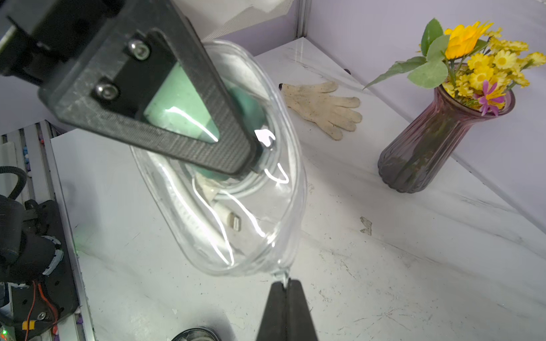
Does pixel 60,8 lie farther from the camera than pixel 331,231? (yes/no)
No
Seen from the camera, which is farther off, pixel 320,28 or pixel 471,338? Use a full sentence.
Of pixel 320,28 and pixel 471,338, the more distant from the viewpoint is pixel 320,28.
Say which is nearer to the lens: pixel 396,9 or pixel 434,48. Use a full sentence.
Of pixel 396,9 and pixel 434,48, the shallower in depth is pixel 434,48.
